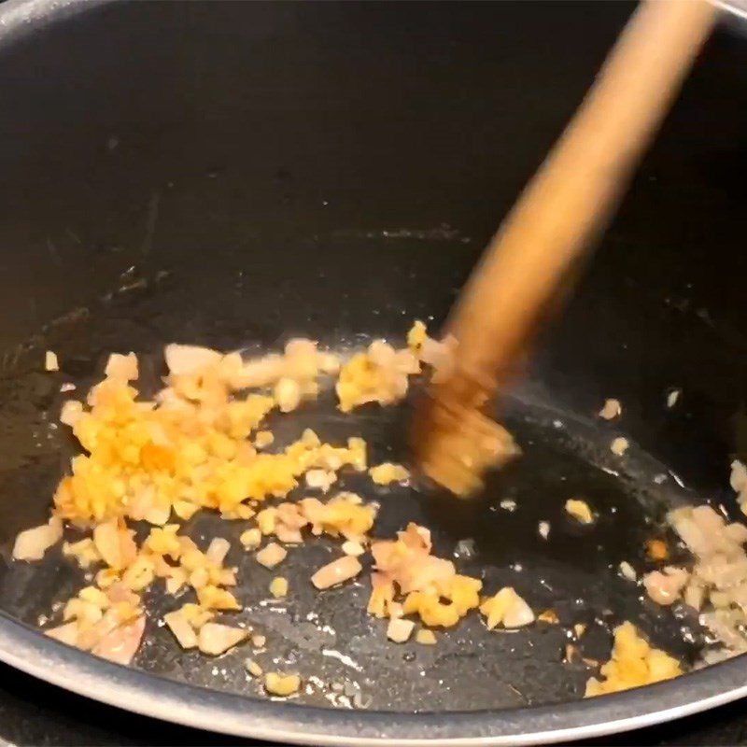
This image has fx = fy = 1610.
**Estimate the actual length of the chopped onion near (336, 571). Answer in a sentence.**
Taking its longest dimension, the chopped onion near (336, 571) measures about 1.3 centimetres.

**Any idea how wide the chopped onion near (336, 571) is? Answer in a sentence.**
Measured across, the chopped onion near (336, 571) comes to 0.6 centimetres.

